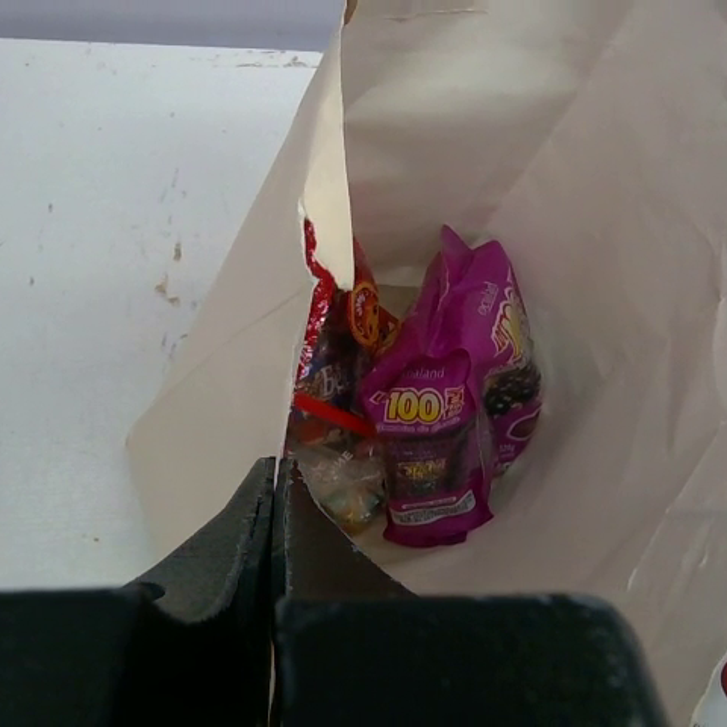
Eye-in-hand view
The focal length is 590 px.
Input: The purple packet at (450, 397) — real length?
Output: roughly 18.8 cm
Input: What is the depth value of the purple packet at (450, 397)?
Output: roughly 33.2 cm
